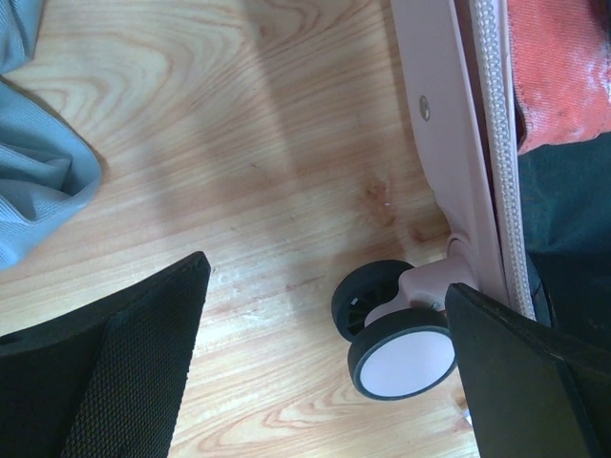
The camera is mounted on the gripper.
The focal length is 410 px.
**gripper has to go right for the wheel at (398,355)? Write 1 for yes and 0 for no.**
1

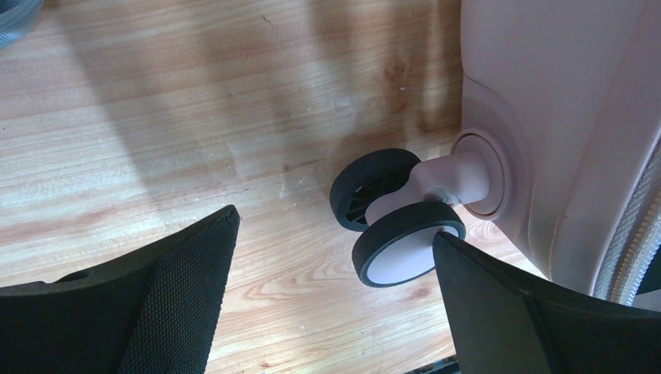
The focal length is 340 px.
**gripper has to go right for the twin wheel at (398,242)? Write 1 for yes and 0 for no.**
1

